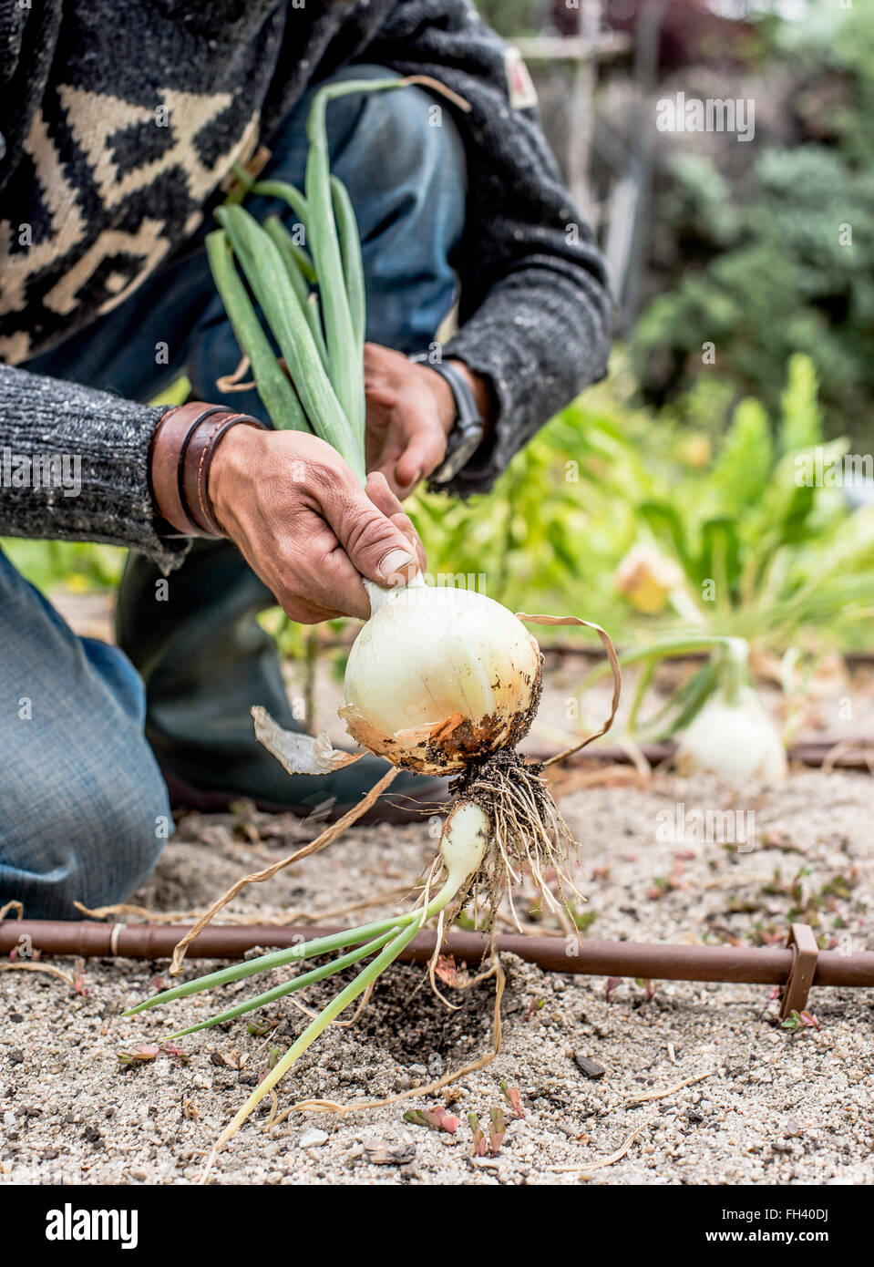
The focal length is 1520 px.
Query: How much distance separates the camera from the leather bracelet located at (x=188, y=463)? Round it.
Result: About 31 in.
